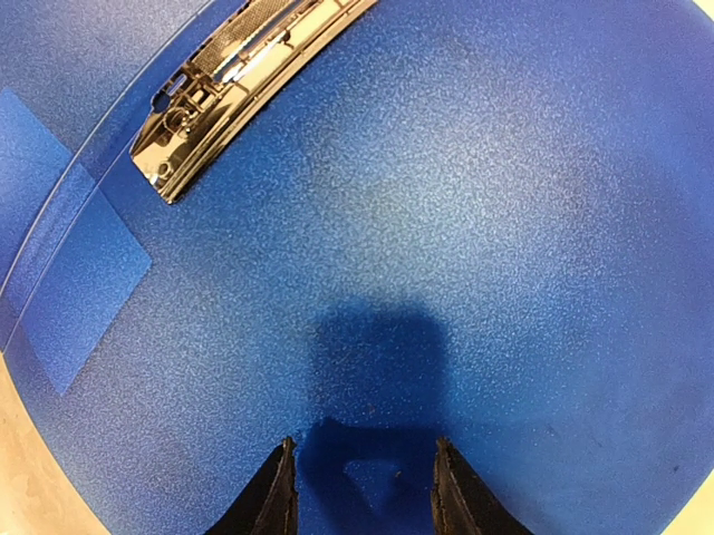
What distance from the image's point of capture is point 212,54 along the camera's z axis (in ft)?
0.348

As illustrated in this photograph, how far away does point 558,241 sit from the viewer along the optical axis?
0.096 meters

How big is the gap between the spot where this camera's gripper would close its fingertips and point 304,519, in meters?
0.032

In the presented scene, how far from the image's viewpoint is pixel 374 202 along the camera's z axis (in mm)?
102

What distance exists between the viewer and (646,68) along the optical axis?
95mm

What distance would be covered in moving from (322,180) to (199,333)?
2.28 inches

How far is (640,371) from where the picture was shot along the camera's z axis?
90mm

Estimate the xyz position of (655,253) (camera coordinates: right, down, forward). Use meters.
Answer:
(0.091, -0.004, 0.092)

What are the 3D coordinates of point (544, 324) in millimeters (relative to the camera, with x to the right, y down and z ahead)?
(51, 16, 95)

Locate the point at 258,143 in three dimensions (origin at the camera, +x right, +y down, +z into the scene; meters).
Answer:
(-0.030, -0.037, 0.107)

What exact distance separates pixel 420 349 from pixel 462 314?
0.015 metres

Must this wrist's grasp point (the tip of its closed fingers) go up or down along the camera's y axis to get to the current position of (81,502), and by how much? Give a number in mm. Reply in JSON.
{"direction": "down", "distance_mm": 46}

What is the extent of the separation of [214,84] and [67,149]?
0.238ft

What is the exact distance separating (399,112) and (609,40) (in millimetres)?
84

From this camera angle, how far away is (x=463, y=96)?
0.101 metres

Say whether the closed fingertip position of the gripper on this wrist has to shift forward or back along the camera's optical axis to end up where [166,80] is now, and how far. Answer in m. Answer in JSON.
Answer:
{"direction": "forward", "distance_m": 0.020}

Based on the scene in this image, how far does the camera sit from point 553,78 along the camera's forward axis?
0.323 feet

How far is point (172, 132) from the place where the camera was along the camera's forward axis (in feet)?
0.352

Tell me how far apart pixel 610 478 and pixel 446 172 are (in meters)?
0.109

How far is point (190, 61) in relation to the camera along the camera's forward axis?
0.106 m

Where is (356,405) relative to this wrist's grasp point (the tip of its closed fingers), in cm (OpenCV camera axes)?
(-0.2, -1.5, 0.6)

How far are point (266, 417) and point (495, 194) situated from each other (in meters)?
0.090
